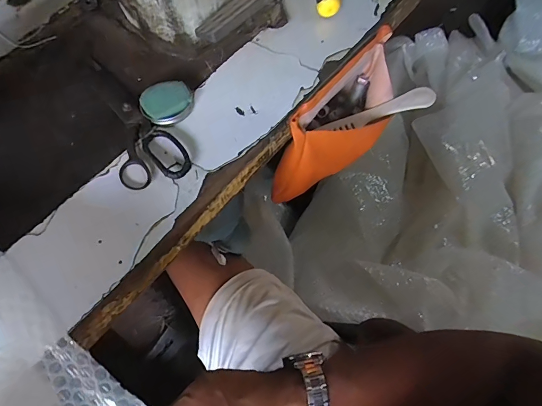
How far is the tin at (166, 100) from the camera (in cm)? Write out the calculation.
Opposite edges: (139, 103), (194, 103)
True size ≈ 5.9 cm
Size in pixels = 194 - 139 = 55 px
Focal length ≈ 370 px
Depth = focal length × true size / size in pixels = 370 × 5.9 / 55 = 39.7 cm
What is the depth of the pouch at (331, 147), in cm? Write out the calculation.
Opposite edges: (388, 25), (273, 202)
True size ≈ 29.4 cm
Size in pixels = √((388 - 273)² + (202 - 25)²) = 211 px
Depth = focal length × true size / size in pixels = 370 × 29.4 / 211 = 51.6 cm
